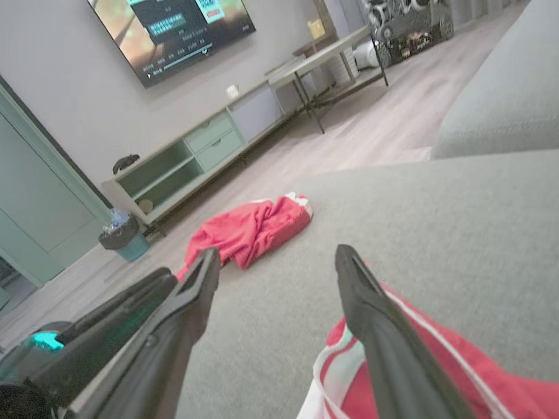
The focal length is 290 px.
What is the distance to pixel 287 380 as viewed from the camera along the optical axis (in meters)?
0.21

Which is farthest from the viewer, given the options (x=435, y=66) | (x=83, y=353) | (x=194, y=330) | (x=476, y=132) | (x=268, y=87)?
(x=268, y=87)

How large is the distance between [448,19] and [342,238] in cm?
336.1

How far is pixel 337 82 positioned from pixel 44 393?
363.9cm

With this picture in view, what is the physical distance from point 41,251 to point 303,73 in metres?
2.60

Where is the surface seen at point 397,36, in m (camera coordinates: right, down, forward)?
(1.144, -1.665, 2.884)

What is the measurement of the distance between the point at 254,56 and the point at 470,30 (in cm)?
194.3

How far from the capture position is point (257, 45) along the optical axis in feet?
9.50

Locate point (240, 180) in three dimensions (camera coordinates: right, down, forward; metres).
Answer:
(-0.304, -0.223, 2.268)

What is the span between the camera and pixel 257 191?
1.85m

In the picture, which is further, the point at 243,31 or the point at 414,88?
the point at 243,31

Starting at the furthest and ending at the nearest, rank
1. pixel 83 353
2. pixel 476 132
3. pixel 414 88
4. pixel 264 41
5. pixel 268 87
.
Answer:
pixel 264 41 → pixel 268 87 → pixel 414 88 → pixel 476 132 → pixel 83 353

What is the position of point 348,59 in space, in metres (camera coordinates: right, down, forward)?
(0.745, -1.624, 3.230)

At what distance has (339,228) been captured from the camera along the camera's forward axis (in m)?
0.34

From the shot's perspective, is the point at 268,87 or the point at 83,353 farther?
the point at 268,87

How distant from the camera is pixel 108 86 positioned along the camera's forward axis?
2.10 meters

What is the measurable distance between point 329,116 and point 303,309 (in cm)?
248.5

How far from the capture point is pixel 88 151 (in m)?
2.04

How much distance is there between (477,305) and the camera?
17.8 centimetres

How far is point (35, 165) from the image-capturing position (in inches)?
91.25

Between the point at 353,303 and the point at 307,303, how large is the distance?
0.605 feet

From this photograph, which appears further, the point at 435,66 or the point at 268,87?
the point at 268,87

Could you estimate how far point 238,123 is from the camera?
238.4cm
